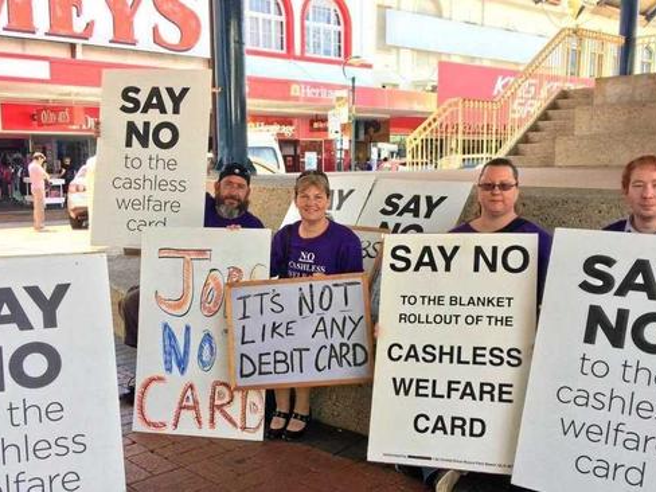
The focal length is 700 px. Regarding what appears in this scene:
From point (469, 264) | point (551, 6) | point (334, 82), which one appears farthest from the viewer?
point (551, 6)

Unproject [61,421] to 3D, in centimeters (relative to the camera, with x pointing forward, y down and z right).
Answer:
(278, 69, -105)

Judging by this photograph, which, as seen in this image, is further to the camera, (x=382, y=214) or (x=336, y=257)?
(x=382, y=214)

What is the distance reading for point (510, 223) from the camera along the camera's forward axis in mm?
3399

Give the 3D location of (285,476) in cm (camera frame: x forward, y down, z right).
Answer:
(362, 118, -22)

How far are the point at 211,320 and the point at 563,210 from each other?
7.44 ft

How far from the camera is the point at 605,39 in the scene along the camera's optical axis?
14720mm

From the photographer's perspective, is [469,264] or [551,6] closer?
[469,264]

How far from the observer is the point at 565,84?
14210mm

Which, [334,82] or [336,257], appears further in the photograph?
[334,82]

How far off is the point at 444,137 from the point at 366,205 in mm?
10608

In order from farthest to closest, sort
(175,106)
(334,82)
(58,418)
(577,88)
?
(334,82) → (577,88) → (175,106) → (58,418)

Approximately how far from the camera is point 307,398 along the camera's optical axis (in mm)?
4119

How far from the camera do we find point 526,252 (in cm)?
321

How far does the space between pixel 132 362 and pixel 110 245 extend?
3.89 ft

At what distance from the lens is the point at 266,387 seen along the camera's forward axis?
3.86 metres

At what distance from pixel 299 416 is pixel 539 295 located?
1633mm

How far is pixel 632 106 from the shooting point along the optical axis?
9.57 metres

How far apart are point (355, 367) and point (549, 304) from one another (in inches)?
46.6

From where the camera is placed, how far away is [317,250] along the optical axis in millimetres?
3921

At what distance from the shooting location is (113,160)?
15.5 feet

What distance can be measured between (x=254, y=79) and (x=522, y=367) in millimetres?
20801

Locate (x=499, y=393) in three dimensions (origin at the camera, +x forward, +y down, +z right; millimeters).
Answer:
(3230, 677, 788)
